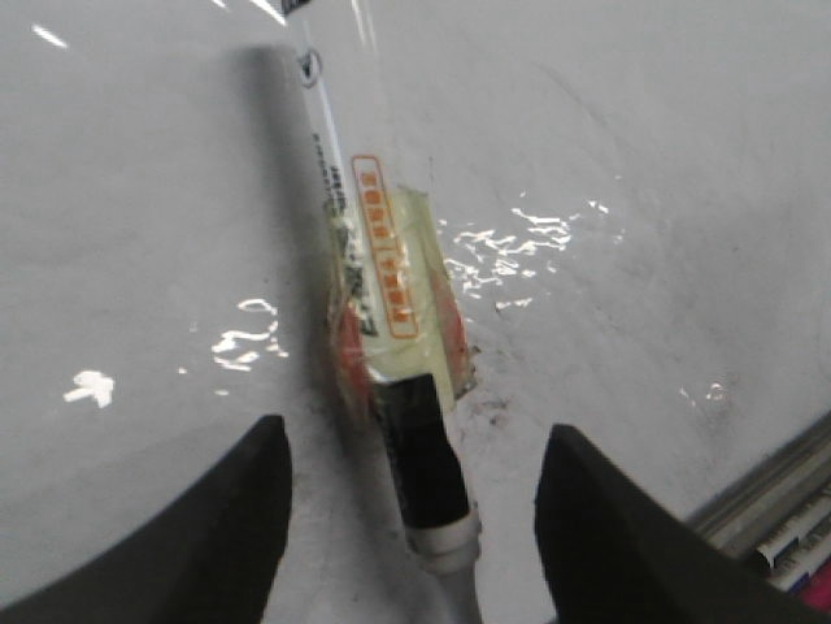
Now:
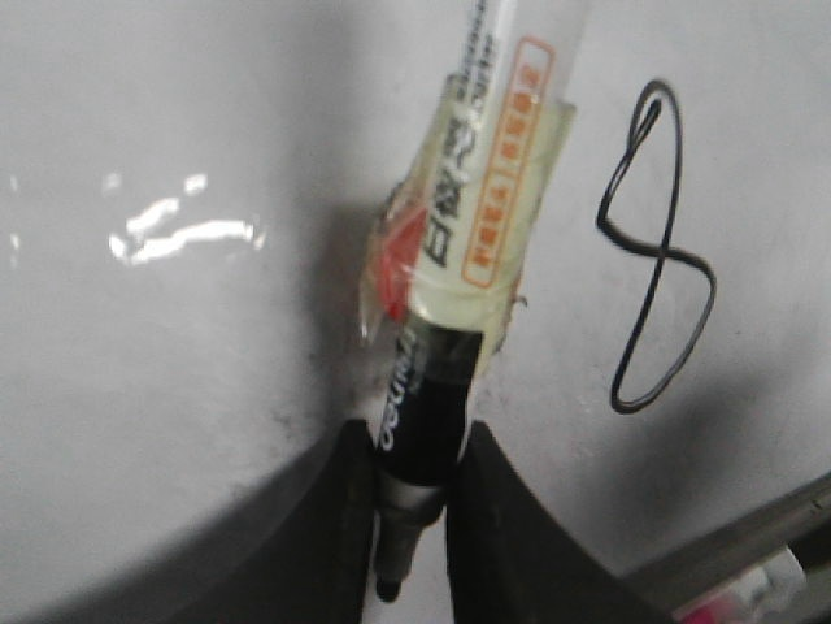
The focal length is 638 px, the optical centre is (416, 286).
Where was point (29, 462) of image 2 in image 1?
[109, 488]
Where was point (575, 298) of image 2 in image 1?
[557, 252]
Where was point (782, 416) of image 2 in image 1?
[812, 320]
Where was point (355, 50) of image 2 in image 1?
[290, 91]
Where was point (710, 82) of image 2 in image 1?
[623, 35]
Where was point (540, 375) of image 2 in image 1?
[545, 328]
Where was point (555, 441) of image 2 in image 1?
[580, 387]
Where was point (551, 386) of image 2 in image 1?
[559, 337]
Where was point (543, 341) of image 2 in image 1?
[538, 297]
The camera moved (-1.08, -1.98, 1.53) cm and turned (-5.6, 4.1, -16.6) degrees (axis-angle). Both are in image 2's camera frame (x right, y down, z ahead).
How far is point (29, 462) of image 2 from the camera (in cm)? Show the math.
In image 1: (109, 488)
Lens distortion: small
Without the rotation = (109, 488) rotated by (5.6, -4.1, 16.6) degrees = (20, 325)
Parallax in y = 325 - 462 = -137 px
Pixels from centre = 325 - 286 = 39 px
Depth = (focal length * move down - pixels from centre * move ahead) / parallax = (638 * (-1.98) - 39 * 1.53) / (-137) = (-1263.24 - 59.67) / (-137) = -1322.91 / (-137) = 9.7 cm
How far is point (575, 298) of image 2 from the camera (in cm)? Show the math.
In image 1: (557, 252)
Lens distortion: small
Without the rotation = (557, 252) rotated by (5.6, -4.1, 16.6) degrees = (524, 226)
Parallax in y = 226 - 298 = -72 px
Pixels from centre = 226 - 286 = -60 px
Depth = (focal length * move down - pixels from centre * move ahead) / parallax = (638 * (-1.98) - (-60) * 1.53) / (-72) = (-1263.24 - (-91.8)) / (-72) = -1171.44 / (-72) = 16.3 cm
